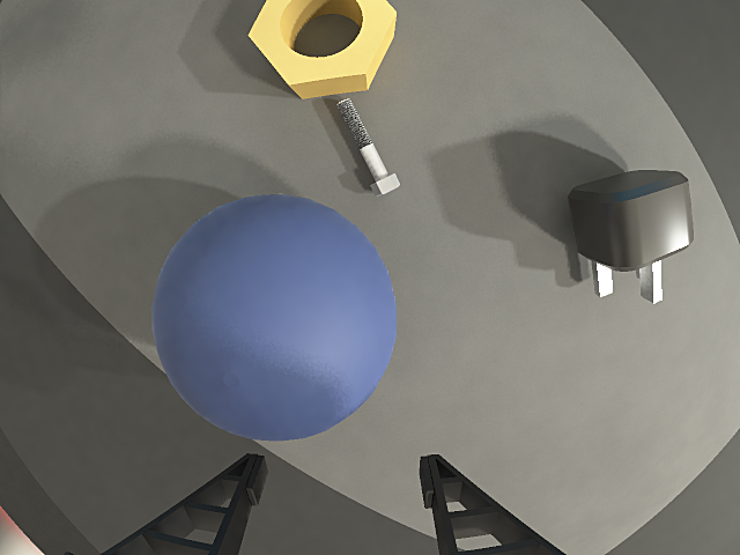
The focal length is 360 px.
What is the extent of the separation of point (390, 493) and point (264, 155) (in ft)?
0.527

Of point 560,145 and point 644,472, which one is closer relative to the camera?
point 560,145

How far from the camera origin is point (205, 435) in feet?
0.499

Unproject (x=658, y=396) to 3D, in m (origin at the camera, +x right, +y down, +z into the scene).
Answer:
(0.153, 0.063, 0.143)

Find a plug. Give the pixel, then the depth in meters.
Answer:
(631, 226), 0.087 meters

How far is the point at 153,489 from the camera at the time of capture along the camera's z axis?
0.168 m

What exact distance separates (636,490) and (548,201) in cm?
20.5

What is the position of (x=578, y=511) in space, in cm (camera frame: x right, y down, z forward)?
(12.9, 14.5, 16.6)

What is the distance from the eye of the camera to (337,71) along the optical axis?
3.58 inches

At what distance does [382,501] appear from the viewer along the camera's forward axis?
0.523 ft

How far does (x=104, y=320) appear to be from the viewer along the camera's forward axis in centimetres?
13.7

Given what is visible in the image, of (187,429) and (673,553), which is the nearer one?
(187,429)

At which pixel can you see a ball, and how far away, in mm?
[274, 317], 65 mm

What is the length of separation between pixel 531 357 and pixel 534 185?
0.068 metres

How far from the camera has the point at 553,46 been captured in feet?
0.339

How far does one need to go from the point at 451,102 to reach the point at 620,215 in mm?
66

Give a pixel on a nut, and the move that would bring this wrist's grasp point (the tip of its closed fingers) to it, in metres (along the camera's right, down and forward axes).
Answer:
(331, 68), offset (-0.002, -0.117, -0.010)

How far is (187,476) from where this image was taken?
162mm

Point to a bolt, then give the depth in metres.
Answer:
(368,150), 0.111 metres

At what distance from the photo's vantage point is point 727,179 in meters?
0.113

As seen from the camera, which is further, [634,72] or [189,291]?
[634,72]
